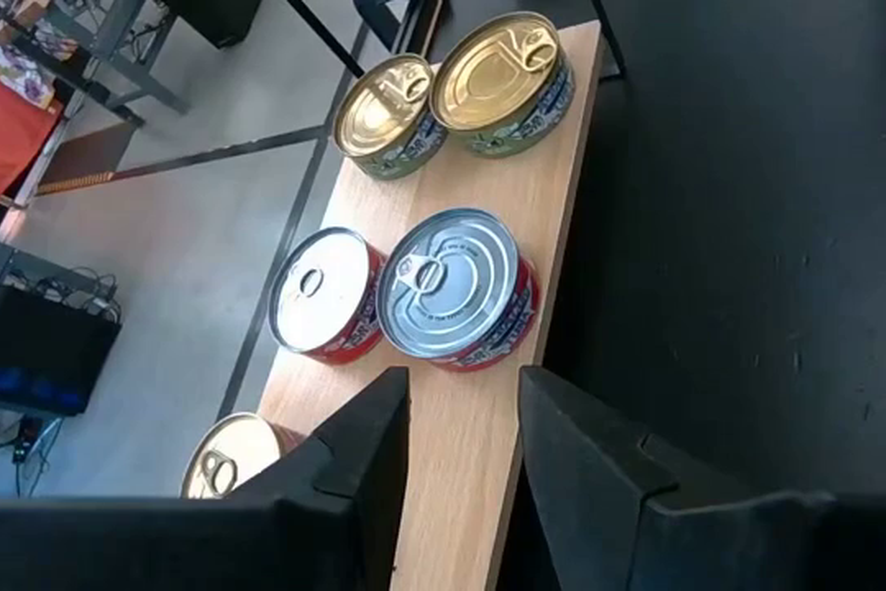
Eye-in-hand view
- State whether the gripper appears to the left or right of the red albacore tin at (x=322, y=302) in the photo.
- Right.
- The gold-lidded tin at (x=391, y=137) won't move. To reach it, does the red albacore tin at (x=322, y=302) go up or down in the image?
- Up.
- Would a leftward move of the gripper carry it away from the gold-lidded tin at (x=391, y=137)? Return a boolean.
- False
